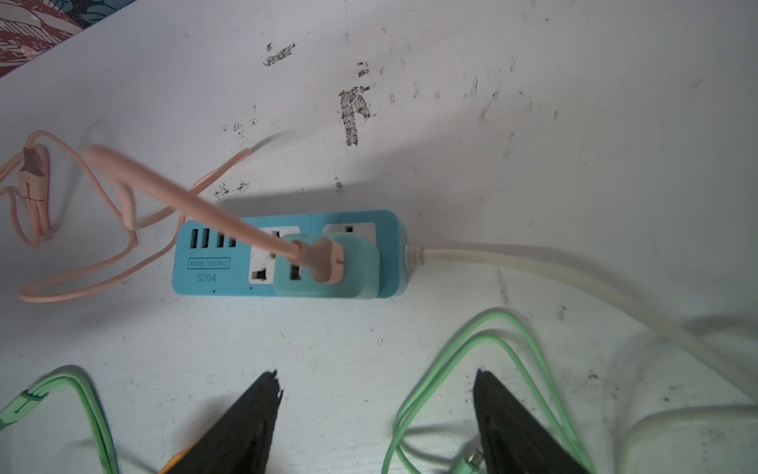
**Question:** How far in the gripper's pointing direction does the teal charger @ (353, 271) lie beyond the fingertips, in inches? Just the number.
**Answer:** 1

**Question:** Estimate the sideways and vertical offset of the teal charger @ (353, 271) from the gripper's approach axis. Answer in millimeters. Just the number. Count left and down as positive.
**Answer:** 10, -27

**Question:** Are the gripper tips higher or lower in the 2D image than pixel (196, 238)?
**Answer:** lower

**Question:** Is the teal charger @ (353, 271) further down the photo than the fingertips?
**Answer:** no

